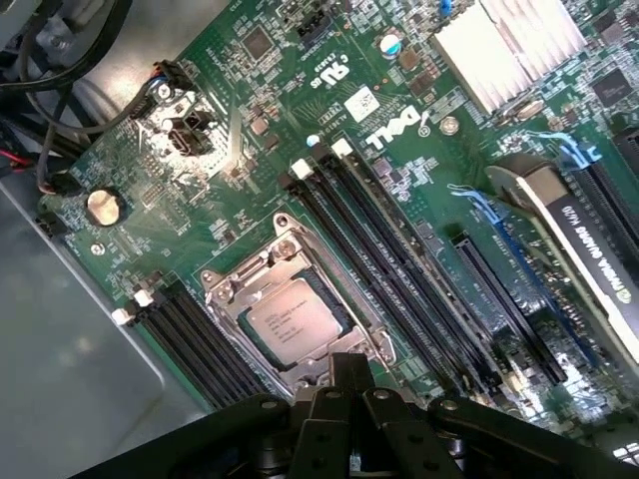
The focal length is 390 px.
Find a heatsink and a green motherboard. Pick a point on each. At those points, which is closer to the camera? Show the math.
Heatsink: at (502, 45), depth ≈ 16.1 cm
Green motherboard: at (290, 85), depth ≈ 18.9 cm
Depths: 16.1 < 18.9
Answer: heatsink
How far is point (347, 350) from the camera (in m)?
0.21
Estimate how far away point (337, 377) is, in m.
0.12
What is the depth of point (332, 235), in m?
0.20
